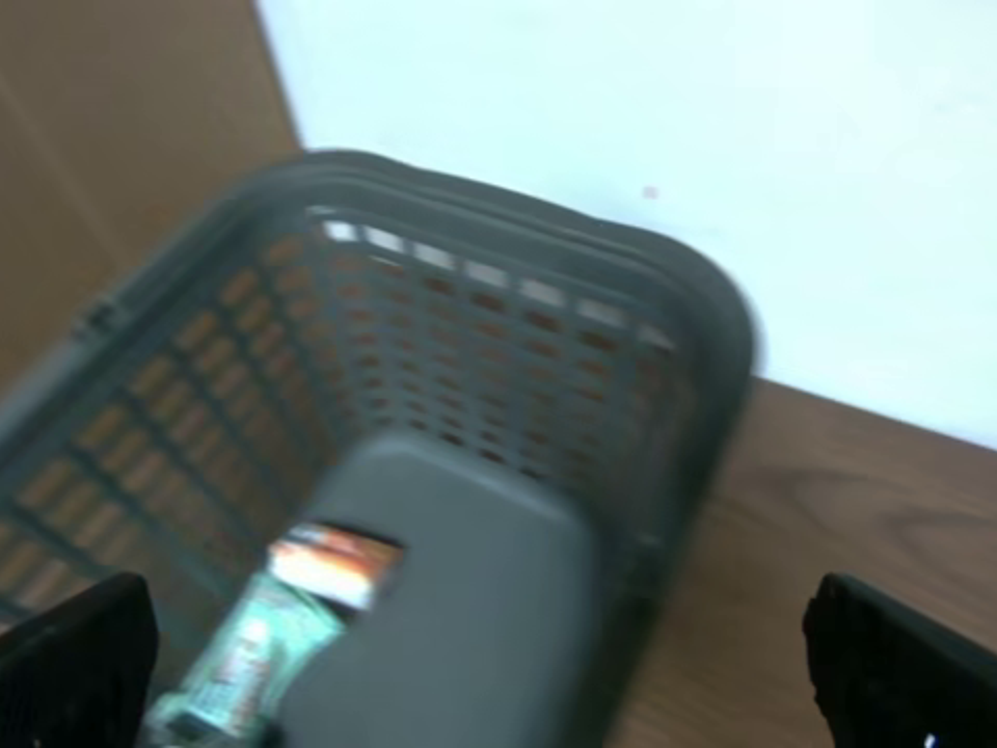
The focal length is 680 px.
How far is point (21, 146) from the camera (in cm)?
43.0
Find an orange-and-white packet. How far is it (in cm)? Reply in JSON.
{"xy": [333, 566], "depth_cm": 45.5}
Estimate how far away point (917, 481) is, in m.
0.539
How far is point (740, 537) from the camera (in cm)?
52.6
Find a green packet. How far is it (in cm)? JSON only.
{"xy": [231, 663], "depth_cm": 43.3}
